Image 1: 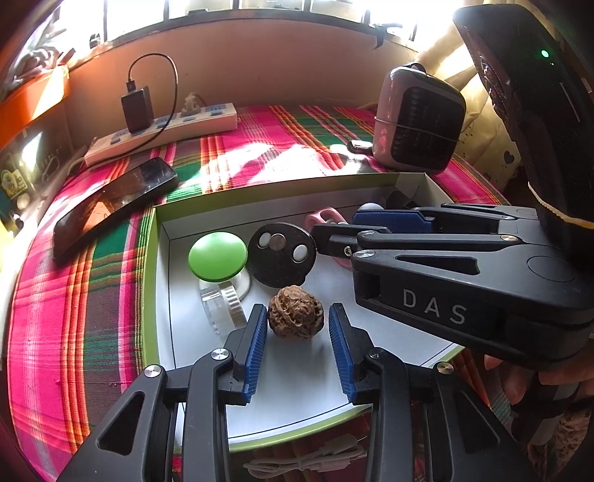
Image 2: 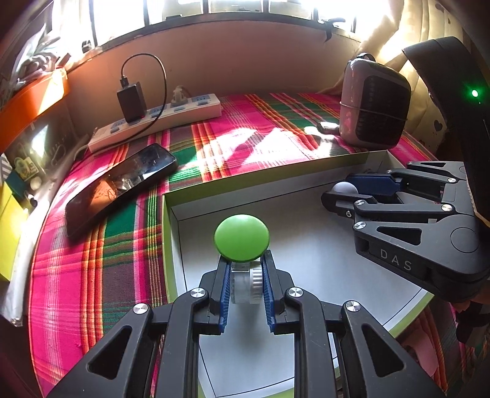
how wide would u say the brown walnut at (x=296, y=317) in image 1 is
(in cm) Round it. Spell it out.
Three centimetres.
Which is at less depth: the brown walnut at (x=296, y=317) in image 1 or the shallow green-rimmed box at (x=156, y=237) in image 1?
The brown walnut.
